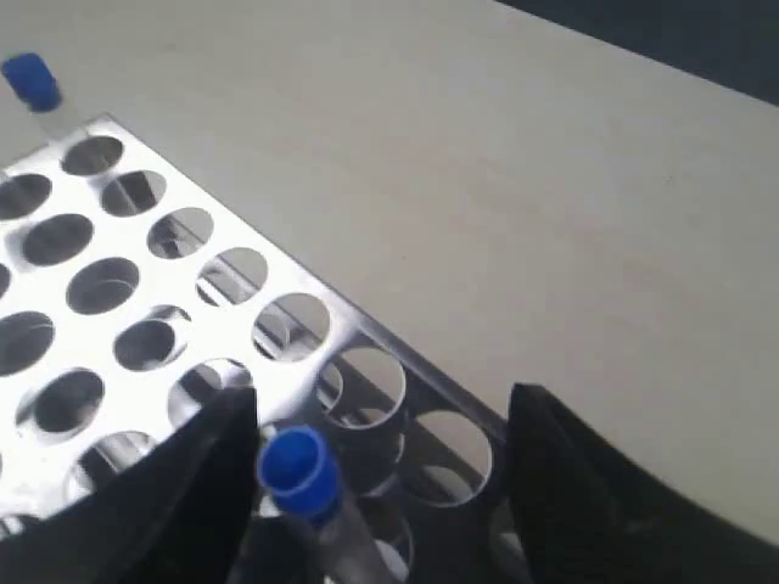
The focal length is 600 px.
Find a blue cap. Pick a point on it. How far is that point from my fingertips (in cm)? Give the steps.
Where the fingertips would meet: at (385, 426), depth ≈ 12.0 cm
Blue cap: at (296, 469), depth ≈ 10.1 cm
Forward = object depth - fingertip depth = 10.1 - 12.0 = -1.9 cm
Right of the fingertips ≈ -1.5 cm
Down from the fingertips ≈ 0.2 cm
Distance = sqrt(forward^2 + right^2 + down^2) = sqrt((-1.9)^2 + (-1.5)^2 + 0.2^2) = 2.4 cm
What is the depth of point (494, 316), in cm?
26.3
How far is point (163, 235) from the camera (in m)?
0.19
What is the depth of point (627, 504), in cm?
7.7
